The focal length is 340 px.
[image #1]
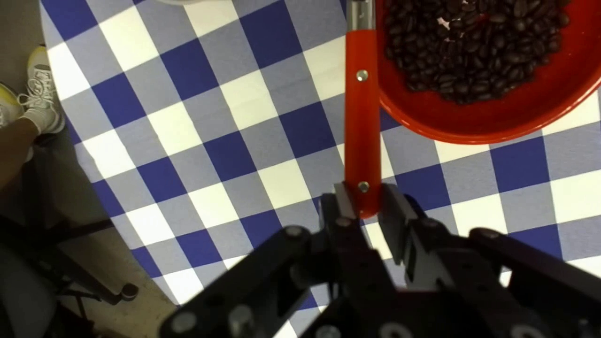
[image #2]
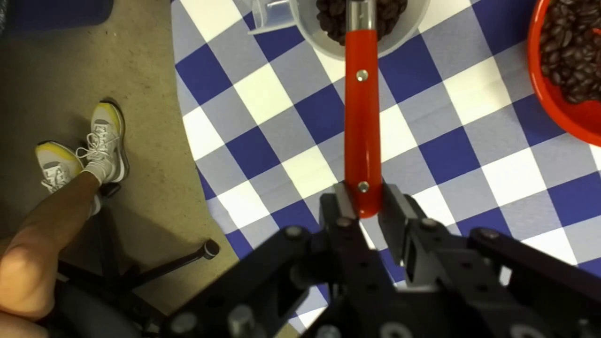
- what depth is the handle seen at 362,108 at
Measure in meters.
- 0.163m.
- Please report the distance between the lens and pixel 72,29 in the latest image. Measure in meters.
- 1.154m.
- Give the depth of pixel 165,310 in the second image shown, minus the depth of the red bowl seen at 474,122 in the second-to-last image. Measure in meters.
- 1.257m.
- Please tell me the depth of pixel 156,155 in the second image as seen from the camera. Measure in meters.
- 1.266m.
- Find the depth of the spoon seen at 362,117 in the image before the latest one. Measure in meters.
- 0.162m.
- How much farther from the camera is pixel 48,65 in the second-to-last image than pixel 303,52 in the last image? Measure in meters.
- 0.828m.
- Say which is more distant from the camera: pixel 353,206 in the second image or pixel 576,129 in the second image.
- Pixel 576,129 in the second image.
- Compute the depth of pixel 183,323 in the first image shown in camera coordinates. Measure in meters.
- 0.080m.
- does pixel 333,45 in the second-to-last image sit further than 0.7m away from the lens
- No.
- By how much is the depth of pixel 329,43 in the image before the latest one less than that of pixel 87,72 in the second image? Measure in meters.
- 0.915m.
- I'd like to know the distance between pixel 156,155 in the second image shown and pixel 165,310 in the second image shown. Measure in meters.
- 0.716m.
